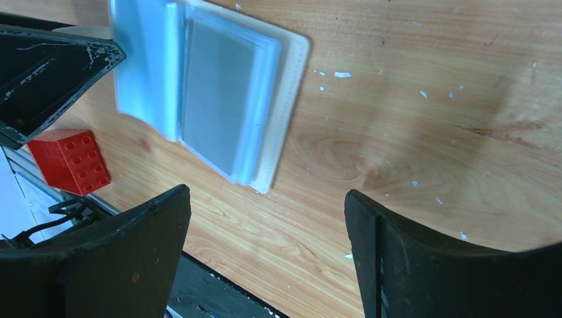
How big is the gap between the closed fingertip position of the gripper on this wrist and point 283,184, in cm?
4.2

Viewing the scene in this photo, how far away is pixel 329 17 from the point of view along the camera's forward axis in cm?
13.3

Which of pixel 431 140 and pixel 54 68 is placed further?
pixel 54 68

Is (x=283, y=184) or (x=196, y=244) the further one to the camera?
(x=196, y=244)

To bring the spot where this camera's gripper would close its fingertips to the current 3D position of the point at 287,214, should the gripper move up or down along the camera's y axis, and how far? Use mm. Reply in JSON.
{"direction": "down", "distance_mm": 22}

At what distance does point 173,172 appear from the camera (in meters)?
0.253

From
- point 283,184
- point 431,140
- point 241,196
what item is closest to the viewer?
point 431,140

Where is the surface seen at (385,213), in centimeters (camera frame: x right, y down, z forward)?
(3.9, 2.0, 10.3)

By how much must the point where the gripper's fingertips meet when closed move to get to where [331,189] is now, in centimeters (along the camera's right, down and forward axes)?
(3.8, 0.1, 2.2)

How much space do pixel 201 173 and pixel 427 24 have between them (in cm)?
18.2

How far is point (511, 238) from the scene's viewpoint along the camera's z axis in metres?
0.129

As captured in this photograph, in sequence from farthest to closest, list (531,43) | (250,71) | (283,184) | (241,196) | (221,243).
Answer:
(221,243) > (241,196) > (283,184) > (250,71) > (531,43)

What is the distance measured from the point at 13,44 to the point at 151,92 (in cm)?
7.5

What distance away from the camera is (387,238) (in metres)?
0.091

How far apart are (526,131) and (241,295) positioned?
256 mm

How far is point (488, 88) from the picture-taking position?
0.112m

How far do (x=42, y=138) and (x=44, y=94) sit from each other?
0.173 m

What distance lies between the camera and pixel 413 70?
12.4 centimetres

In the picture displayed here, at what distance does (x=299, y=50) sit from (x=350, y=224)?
0.091 meters

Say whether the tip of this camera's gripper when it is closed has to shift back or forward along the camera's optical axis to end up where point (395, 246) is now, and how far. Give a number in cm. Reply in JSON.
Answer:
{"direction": "back", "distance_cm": 6.5}

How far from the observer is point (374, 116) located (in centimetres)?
14.1

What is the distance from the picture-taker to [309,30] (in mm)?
140

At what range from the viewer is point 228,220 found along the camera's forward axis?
23.9 centimetres

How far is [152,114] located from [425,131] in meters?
0.188

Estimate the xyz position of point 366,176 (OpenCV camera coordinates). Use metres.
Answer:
(0.049, 0.010, 0.156)

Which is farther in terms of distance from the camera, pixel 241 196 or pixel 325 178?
pixel 241 196

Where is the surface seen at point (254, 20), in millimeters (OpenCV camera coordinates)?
(-13, -74, 153)
